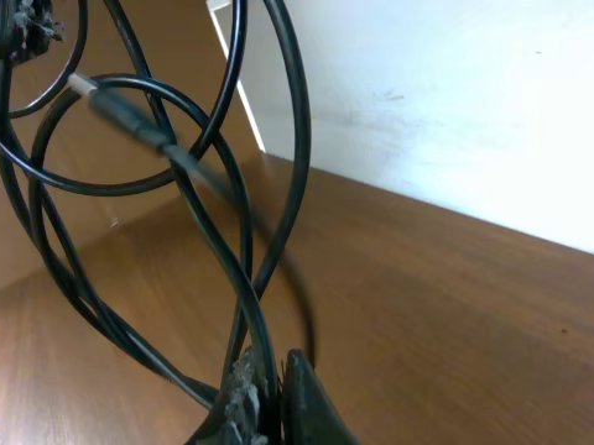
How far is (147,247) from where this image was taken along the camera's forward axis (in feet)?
2.652

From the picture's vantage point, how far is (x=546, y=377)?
0.366m

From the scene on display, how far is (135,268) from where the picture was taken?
0.747 metres

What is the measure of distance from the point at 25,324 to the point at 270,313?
47.6 centimetres

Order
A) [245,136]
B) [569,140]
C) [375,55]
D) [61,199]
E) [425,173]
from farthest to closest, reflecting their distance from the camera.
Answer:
[245,136], [61,199], [425,173], [375,55], [569,140]

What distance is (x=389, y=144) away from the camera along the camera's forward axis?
26.27 inches

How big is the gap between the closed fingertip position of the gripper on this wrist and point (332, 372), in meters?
0.363

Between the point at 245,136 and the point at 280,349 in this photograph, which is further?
the point at 245,136

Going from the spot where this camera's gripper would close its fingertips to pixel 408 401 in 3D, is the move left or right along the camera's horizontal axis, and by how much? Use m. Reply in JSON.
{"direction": "right", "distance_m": 0.109}

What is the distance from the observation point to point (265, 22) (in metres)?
0.783

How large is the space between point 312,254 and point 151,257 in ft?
1.106

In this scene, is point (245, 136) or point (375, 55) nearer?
point (375, 55)

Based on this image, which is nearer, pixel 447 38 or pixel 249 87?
pixel 447 38

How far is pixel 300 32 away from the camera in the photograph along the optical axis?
0.711 metres

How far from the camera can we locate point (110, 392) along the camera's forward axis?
495 mm

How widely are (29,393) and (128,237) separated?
39.3 centimetres

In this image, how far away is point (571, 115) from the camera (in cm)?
42.0

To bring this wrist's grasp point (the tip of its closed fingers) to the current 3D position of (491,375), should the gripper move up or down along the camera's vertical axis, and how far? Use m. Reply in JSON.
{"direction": "down", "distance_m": 0.109}

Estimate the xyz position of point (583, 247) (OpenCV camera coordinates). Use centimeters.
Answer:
(33.6, 3.0, 48.2)

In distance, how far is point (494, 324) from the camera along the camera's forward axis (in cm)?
42.9

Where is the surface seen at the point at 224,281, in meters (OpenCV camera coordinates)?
(-0.115, 0.093, 0.631)

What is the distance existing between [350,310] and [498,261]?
0.192 m

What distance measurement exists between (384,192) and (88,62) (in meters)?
0.657

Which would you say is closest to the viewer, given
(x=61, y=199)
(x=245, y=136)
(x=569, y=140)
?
(x=569, y=140)

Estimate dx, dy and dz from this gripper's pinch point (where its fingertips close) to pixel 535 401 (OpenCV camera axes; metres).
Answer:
(0.209, 0.120, 0.258)

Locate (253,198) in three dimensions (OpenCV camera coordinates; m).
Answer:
(-0.095, -0.052, 0.863)

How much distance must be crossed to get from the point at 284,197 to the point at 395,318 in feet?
1.356
